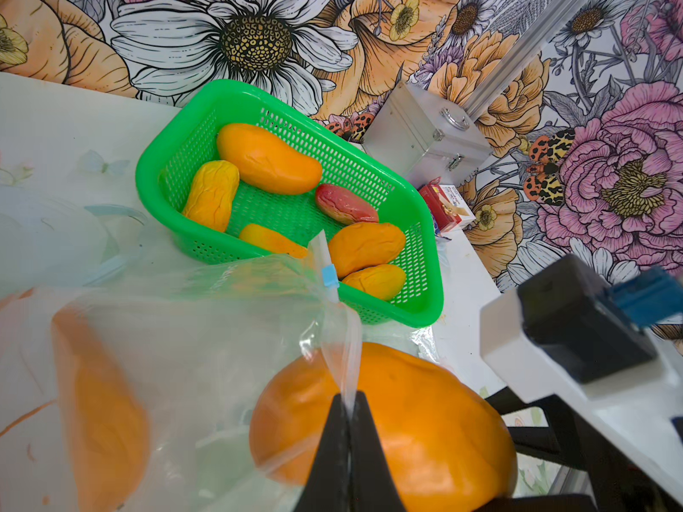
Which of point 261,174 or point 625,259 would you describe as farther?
point 625,259

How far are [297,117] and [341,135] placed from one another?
25.4 cm

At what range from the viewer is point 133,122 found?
397 mm

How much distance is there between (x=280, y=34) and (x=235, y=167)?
21.1 centimetres

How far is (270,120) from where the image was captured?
0.425 m

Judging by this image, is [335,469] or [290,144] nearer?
[335,469]

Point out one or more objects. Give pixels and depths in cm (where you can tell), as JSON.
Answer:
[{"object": "bag", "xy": [200, 337]}, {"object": "green basket", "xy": [145, 176], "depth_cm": 26.5}]

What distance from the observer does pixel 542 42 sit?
616 millimetres

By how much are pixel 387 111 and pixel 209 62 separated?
357 mm

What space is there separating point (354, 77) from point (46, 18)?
419 millimetres

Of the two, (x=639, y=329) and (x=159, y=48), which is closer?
(x=639, y=329)

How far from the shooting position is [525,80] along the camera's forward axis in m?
0.657

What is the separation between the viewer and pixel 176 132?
30.9cm

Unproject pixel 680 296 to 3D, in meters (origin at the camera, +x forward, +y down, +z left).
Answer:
(0.086, 0.012, -0.106)

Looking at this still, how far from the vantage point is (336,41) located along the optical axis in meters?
0.470

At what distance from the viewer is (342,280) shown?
1.340 ft

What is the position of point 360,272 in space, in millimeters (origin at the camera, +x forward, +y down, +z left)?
(412, 21, -28)

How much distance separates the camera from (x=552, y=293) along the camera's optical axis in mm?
105
